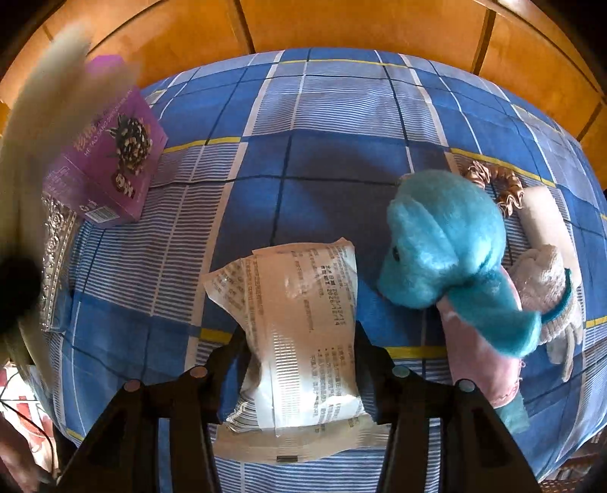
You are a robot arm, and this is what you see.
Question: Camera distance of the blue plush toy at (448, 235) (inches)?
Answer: 2.7 inches

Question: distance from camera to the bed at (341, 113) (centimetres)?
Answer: 16.5 centimetres

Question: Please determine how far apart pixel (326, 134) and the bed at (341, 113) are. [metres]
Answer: 0.033 metres

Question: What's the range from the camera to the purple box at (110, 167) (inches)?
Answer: 4.5 inches

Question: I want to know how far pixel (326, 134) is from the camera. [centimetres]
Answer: 15.9 centimetres

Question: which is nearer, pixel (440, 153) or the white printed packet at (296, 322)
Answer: the white printed packet at (296, 322)

